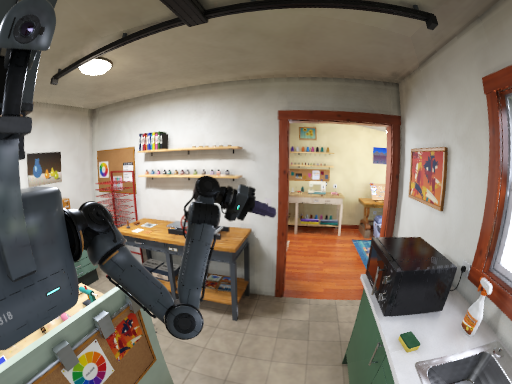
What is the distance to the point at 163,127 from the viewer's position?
2.574m

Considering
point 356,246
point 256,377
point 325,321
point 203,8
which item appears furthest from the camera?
point 356,246

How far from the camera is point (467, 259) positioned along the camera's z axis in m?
0.887

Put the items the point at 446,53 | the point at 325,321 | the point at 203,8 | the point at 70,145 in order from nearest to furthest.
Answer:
the point at 203,8 < the point at 446,53 < the point at 325,321 < the point at 70,145

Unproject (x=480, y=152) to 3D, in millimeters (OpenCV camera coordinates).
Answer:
(1240, -218, 816)

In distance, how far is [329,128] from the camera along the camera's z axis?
4897 mm

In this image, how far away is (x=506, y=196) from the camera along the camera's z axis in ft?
2.105

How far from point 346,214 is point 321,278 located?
2554 millimetres

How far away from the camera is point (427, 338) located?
65.7 centimetres

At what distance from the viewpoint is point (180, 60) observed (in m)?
1.664

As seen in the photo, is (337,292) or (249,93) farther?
(337,292)

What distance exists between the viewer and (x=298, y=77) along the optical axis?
215.6 centimetres

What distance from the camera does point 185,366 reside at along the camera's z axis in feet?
4.729

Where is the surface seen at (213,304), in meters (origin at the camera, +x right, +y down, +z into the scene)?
(-0.489, 1.293, 2.385)

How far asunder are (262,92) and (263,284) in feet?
7.163

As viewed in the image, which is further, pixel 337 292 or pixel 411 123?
pixel 337 292

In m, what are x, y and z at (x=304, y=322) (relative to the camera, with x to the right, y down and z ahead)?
(0.500, 1.346, 2.063)

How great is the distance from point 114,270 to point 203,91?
237.4 centimetres

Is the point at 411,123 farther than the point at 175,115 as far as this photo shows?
No

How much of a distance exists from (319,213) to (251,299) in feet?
10.591

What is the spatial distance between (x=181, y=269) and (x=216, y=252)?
5.016 ft

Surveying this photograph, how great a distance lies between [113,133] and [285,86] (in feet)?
7.987

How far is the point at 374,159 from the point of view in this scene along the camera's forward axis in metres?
4.746
